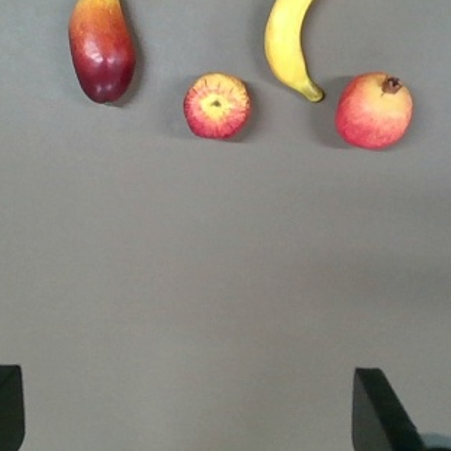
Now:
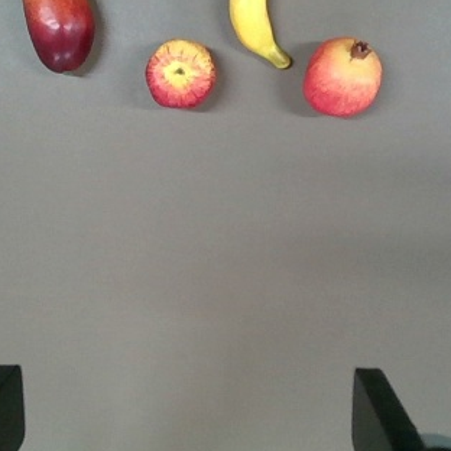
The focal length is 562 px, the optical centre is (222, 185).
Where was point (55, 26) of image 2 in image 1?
[99, 60]
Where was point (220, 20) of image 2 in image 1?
[255, 55]
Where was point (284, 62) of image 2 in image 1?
[316, 96]
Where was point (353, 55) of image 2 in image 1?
[384, 90]
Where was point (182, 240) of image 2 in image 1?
[214, 266]
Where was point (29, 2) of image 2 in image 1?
[75, 36]
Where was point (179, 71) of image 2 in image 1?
[216, 103]
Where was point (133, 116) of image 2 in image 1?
[170, 145]
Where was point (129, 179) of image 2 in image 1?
[164, 206]
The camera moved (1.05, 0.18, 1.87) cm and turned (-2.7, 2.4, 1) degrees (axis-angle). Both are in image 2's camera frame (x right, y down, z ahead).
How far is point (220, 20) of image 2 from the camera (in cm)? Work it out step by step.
In image 1: (255, 55)
Lens distortion: small
Without the rotation = (255, 55) rotated by (2.7, -2.4, -1) degrees = (229, 27)
Shift in x = 229 - 220 = 9 px, too small to triangulate
Depth by eye ≈ 60.1 cm
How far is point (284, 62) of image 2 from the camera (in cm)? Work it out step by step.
In image 1: (316, 96)
Lens distortion: small
Without the rotation = (316, 96) rotated by (2.7, -2.4, -1) degrees = (291, 68)
Shift in x = 291 - 284 = 7 px, too small to triangulate
Depth by eye ≈ 59.3 cm
